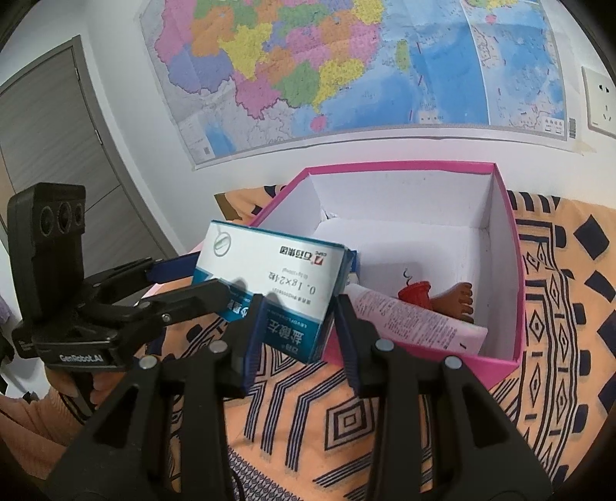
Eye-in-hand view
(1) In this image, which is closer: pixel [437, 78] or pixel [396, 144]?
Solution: Pixel [437, 78]
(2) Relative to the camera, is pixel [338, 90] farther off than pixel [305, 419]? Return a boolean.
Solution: True
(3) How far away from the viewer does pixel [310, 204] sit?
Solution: About 39.4 cm
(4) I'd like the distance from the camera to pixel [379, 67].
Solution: About 24.9 cm
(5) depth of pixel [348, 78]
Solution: About 28.6 cm
